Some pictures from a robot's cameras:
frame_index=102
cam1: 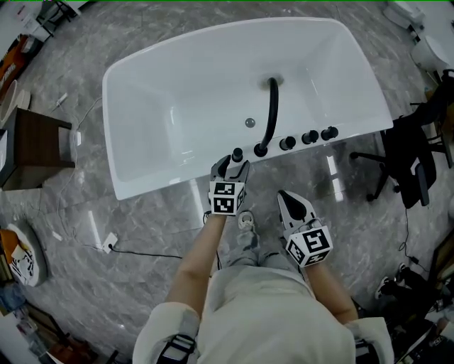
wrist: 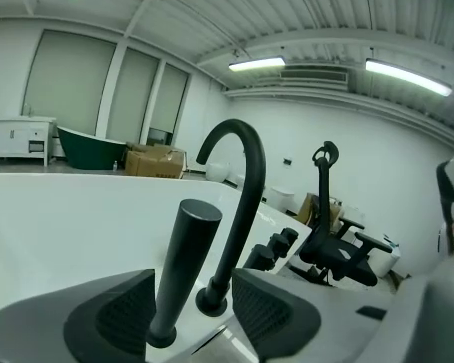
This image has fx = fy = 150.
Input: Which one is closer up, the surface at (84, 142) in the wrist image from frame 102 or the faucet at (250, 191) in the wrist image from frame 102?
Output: the faucet at (250, 191) in the wrist image from frame 102
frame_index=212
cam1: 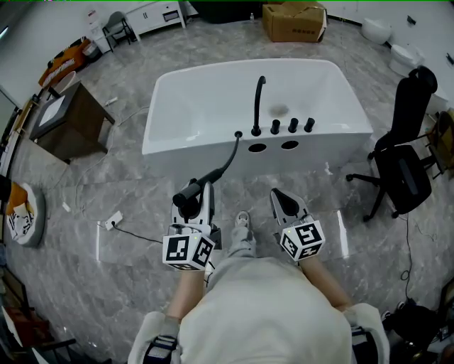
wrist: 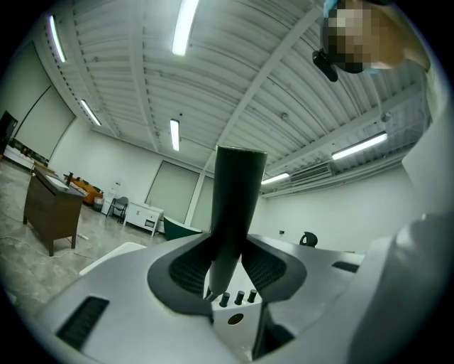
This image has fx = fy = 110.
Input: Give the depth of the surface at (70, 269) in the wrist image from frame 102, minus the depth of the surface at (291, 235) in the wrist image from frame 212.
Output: -9.4 feet
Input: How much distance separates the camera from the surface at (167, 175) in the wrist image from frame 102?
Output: about 7.4 feet
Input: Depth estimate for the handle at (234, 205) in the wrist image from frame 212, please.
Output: about 0.3 feet
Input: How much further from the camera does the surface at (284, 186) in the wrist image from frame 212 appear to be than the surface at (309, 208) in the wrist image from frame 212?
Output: about 3.3 feet
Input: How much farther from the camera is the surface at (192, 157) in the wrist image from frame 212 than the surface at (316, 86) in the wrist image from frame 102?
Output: 4.0 feet
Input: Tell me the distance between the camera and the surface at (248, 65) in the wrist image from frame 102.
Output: about 8.6 feet
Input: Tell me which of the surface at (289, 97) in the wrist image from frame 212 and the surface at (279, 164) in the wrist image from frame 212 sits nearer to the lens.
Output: the surface at (289, 97) in the wrist image from frame 212
